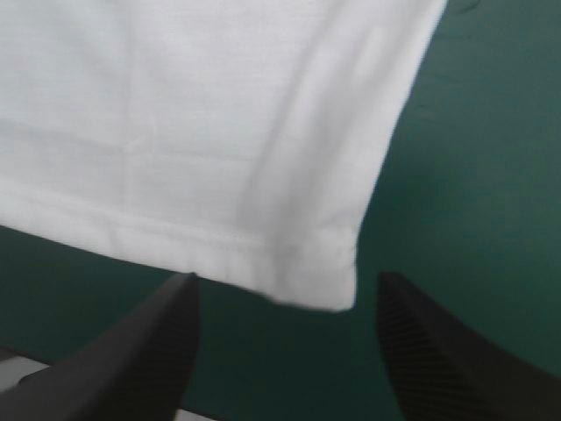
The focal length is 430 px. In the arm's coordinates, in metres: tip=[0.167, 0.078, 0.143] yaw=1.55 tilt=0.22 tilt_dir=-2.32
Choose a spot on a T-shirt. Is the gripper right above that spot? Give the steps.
T-shirt: at (202, 132)
Going straight down, the gripper lands at: (308, 233)
Error right in the image ≈ -0.047 m
Error up in the image ≈ 0.041 m
Image right, in the arm's axes = (cos(yaw), sin(yaw)) = (cos(1.55), sin(1.55)) = (0.021, 1.000)
Image up, in the arm's axes = (-sin(yaw), cos(yaw)) = (-1.000, 0.021)
Move = error right × image right + error up × image up = -0.047 × (0.021, 1.000) + 0.041 × (-1.000, 0.021) = (-0.042, -0.046) m
Target = tip + move = (0.167, 0.078) + (-0.042, -0.046) = (0.125, 0.032) m
Length of the move = √((-0.042)² + (-0.046)²) = 0.062 m
Lined up (within 0.02 m)? 0.062 ≥ 0.02, so no
